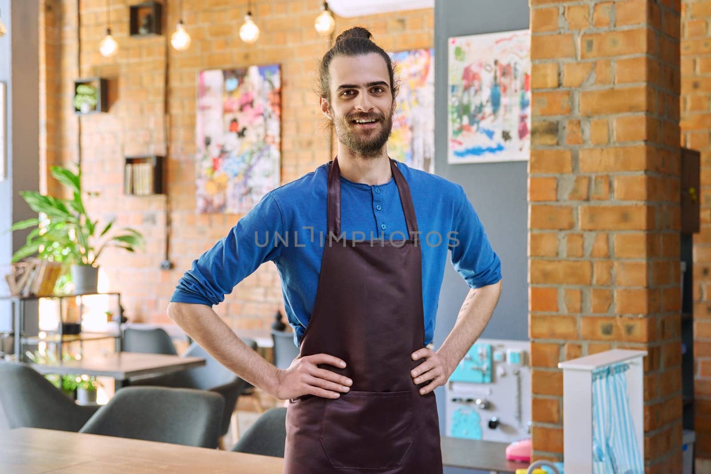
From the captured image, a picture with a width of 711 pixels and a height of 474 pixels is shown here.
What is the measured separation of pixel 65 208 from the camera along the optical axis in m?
4.93

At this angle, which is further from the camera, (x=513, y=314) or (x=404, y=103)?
(x=404, y=103)

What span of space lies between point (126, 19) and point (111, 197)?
1.50 metres

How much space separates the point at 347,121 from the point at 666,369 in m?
1.52

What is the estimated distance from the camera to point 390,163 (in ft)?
5.43

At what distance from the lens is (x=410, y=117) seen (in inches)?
215

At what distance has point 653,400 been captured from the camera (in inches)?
95.5

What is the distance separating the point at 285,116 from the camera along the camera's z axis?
5.99 meters

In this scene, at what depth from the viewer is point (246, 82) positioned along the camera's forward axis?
20.0 ft

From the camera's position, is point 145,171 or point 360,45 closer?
point 360,45

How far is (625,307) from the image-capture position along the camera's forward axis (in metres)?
2.37

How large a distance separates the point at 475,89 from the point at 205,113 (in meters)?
3.23

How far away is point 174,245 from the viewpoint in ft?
21.0

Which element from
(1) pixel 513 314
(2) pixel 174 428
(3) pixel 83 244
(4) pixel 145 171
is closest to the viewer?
(2) pixel 174 428

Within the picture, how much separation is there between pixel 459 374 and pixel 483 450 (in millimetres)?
540

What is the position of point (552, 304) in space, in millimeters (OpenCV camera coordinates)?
(604, 207, 2445)

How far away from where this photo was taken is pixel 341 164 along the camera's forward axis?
1.64 metres

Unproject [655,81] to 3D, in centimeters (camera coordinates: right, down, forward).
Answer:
(90, -47, 240)

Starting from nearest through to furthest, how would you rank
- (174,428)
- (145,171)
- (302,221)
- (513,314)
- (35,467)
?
1. (302,221)
2. (35,467)
3. (174,428)
4. (513,314)
5. (145,171)

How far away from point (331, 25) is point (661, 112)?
3.01m

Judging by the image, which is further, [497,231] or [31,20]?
[31,20]

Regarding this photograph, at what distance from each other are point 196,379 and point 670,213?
2.95m

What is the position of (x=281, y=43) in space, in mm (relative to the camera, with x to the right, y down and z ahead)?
(-559, -1464, 6023)
